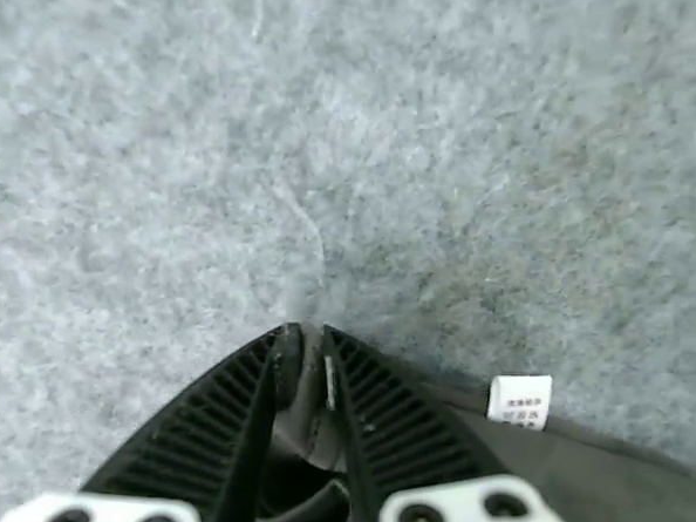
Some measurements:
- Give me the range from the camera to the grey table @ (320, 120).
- 4.4 in.
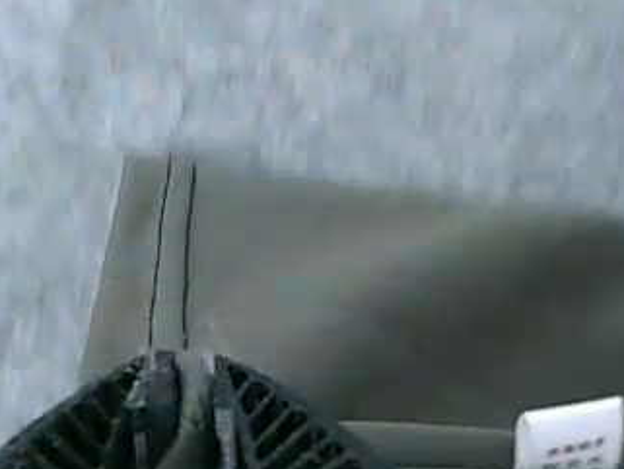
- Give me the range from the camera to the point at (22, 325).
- 9.0 in.
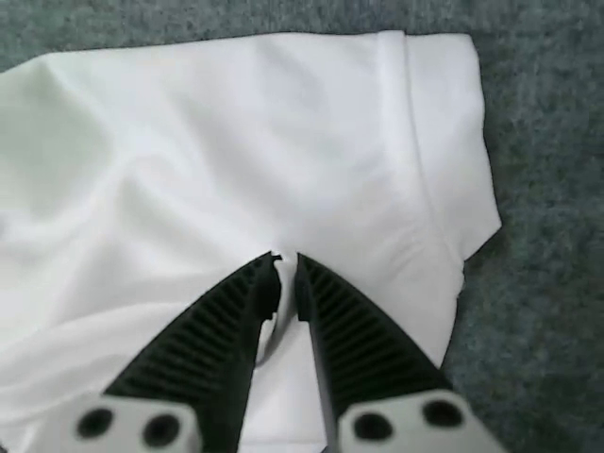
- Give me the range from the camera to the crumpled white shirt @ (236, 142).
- 6.1 in.
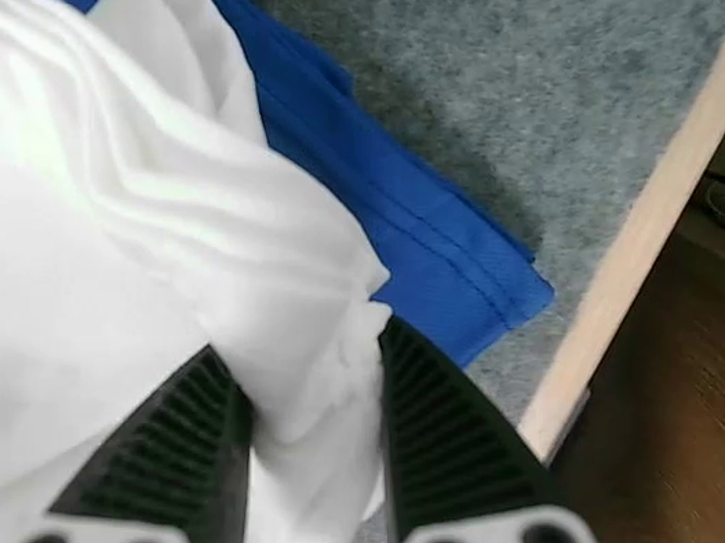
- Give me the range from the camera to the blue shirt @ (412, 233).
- 7.3 in.
